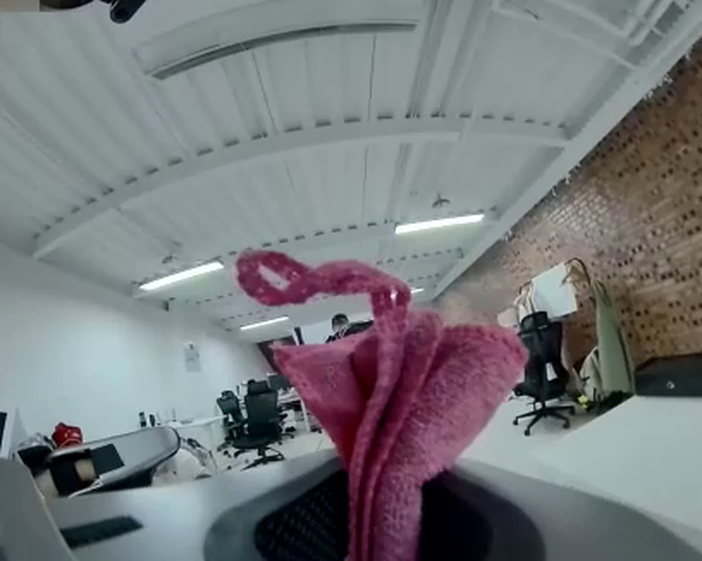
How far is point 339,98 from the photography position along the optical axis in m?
1.806

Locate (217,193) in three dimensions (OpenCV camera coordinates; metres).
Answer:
(-1.320, -0.883, 2.454)

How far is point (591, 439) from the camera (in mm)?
380

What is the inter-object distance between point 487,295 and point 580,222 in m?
2.254

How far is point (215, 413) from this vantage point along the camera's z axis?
450.2cm

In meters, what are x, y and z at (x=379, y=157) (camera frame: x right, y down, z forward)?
(0.261, -1.218, 2.479)

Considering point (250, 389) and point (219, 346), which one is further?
point (219, 346)

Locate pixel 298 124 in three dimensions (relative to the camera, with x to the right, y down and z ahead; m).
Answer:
(-0.430, -1.252, 1.971)

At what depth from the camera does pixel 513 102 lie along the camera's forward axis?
6.205 feet

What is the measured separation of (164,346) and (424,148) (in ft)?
15.644

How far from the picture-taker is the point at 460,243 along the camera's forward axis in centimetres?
482.3

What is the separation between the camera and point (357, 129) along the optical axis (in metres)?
2.013

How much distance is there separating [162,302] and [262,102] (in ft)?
13.185

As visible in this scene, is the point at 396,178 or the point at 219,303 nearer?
the point at 396,178

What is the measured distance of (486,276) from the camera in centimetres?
421.6

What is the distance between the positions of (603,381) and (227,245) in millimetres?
4355

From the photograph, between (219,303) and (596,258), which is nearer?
(596,258)

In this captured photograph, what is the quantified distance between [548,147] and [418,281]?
4.316m

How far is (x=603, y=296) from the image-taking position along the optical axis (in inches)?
65.13

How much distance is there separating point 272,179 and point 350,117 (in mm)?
954

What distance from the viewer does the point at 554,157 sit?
2.332 m

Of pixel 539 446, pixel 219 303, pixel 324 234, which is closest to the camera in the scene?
pixel 539 446

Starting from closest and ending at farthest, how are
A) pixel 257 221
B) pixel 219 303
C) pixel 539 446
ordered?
pixel 539 446 → pixel 257 221 → pixel 219 303
